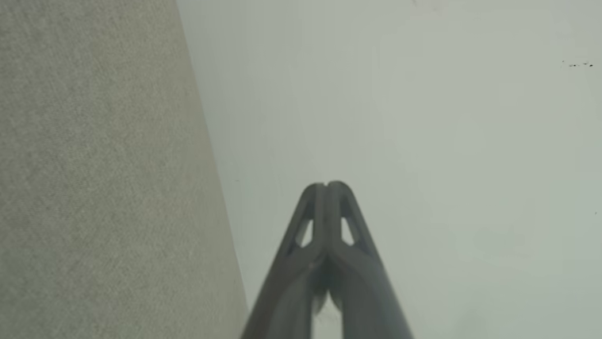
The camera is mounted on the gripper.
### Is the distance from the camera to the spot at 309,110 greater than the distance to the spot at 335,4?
yes

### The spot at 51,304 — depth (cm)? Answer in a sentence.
Seen from the camera, the spot at 51,304 lies at a depth of 18.8cm.

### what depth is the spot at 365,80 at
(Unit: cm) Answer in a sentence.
Looking through the camera, the spot at 365,80 is about 57.2cm away.

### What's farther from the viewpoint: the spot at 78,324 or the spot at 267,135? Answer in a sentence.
From the camera's viewpoint, the farther of the spot at 78,324 and the spot at 267,135 is the spot at 267,135.

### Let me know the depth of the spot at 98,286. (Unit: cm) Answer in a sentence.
In this image, the depth of the spot at 98,286 is roughly 21.9cm.

